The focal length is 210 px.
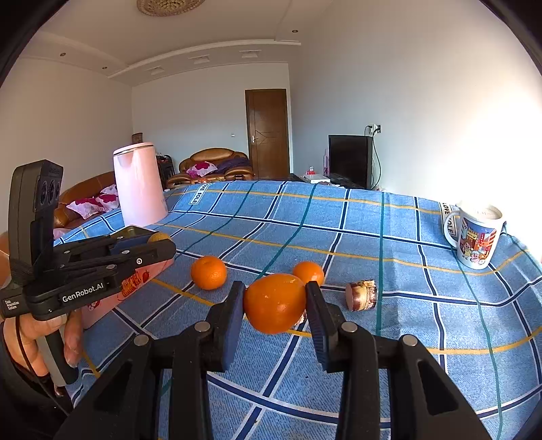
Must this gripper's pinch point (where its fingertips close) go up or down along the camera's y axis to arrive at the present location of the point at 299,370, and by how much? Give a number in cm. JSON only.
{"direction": "down", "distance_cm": 8.0}

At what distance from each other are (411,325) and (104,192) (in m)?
3.305

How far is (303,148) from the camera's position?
3.607 metres

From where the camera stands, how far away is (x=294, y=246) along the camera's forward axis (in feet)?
1.125

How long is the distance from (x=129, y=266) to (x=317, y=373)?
6.79 inches

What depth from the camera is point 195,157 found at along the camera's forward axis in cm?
363.7

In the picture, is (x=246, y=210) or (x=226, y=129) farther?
(x=226, y=129)

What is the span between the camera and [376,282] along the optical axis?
0.792ft

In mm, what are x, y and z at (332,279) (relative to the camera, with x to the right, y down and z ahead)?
(77, 60, 259)

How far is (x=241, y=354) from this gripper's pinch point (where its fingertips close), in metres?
0.089

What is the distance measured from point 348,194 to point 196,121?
171.44 inches

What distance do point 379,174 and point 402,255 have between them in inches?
59.93

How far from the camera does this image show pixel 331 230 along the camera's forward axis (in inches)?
15.01

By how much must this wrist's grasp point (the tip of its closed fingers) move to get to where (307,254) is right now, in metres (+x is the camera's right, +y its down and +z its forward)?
(0.052, -0.004, 0.188)

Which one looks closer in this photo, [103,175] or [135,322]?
[135,322]

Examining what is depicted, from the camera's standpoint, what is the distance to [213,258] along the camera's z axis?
0.260 metres

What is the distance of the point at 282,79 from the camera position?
3.626 meters

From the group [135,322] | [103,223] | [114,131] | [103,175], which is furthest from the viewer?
[114,131]

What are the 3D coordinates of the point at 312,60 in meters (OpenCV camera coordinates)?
(0.585, -2.570, 2.266)

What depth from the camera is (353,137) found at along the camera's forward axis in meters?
1.540

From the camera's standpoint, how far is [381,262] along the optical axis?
278 millimetres

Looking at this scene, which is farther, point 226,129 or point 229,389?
point 226,129

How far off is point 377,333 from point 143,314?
0.864ft

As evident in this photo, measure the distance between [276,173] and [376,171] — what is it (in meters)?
3.206

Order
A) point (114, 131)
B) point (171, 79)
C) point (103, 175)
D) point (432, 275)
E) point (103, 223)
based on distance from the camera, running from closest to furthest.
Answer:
point (432, 275) → point (103, 223) → point (103, 175) → point (114, 131) → point (171, 79)

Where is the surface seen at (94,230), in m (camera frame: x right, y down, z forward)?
(-0.506, -0.009, 0.427)

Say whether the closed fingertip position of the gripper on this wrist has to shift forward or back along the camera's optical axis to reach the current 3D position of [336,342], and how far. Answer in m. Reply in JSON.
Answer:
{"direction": "back", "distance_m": 0.061}
